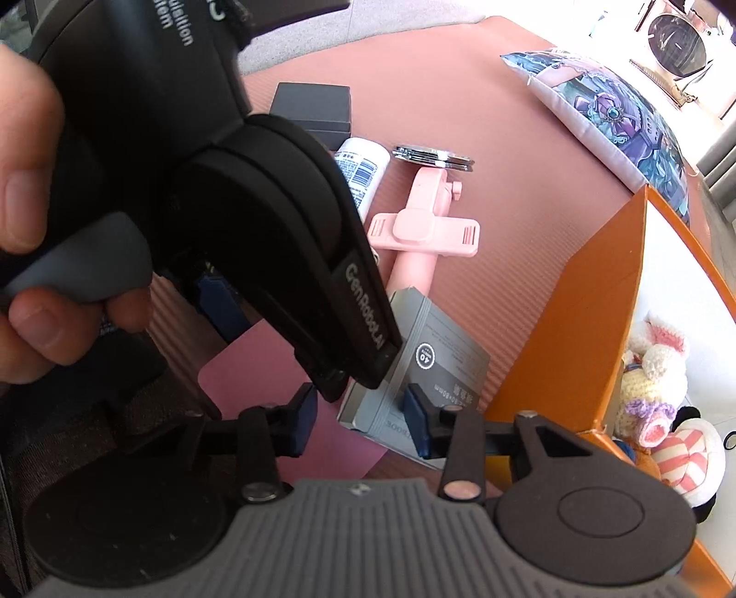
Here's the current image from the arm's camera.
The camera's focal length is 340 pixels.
real distance the point at (457, 468) to the printed pillow seen at (612, 115) (centimetres) = 48.9
the grey packet seen at (437, 363) camera depth (centimetres) = 18.5
the orange box seen at (574, 322) range from camera (centimetres) = 17.5
farther from camera (the point at (400, 73) vs the point at (186, 395)) = point at (400, 73)
3D distance between the grey packet seen at (437, 363) and the point at (400, 73) (centimetres) = 40.4
more distant: the point at (315, 462) or the printed pillow seen at (612, 115) = printed pillow seen at (612, 115)
